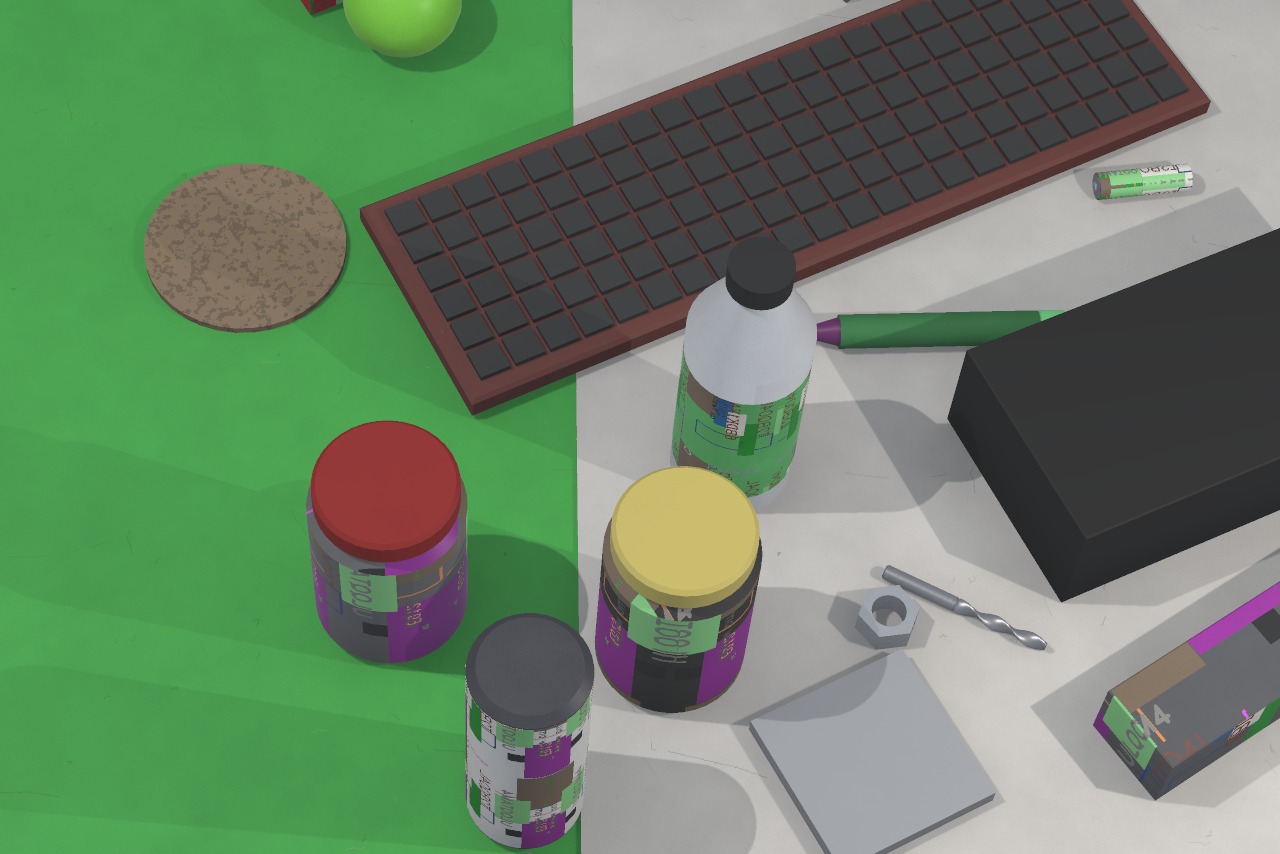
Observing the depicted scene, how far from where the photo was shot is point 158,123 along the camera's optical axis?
1.429 metres

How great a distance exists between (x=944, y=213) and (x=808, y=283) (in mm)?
81

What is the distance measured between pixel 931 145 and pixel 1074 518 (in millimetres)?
255

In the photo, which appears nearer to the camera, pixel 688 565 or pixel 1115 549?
pixel 688 565

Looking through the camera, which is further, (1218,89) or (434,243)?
(1218,89)

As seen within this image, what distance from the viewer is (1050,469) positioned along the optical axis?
1.272m

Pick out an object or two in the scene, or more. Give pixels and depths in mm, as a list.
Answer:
- jar [388, 541]: 1182 mm
- battery [1142, 181]: 1425 mm

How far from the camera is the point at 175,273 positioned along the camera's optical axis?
1377 mm

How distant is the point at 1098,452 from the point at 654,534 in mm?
231

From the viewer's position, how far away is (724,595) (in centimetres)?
117.9

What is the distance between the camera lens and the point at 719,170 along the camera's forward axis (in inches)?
55.48

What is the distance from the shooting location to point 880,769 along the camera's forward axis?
4.098 feet

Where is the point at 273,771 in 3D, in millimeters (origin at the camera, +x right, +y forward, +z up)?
(-166, 1244, -156)

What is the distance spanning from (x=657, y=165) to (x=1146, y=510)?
1.042ft

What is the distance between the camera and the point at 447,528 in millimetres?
1196

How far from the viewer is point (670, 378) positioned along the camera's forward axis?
4.470 ft

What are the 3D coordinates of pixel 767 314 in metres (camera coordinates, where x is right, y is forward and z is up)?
(0.056, 1.206, 0.049)
